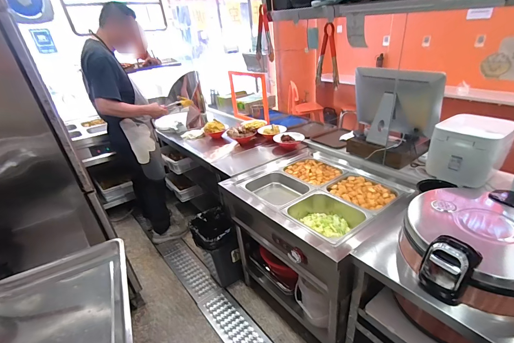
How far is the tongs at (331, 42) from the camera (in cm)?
110.7
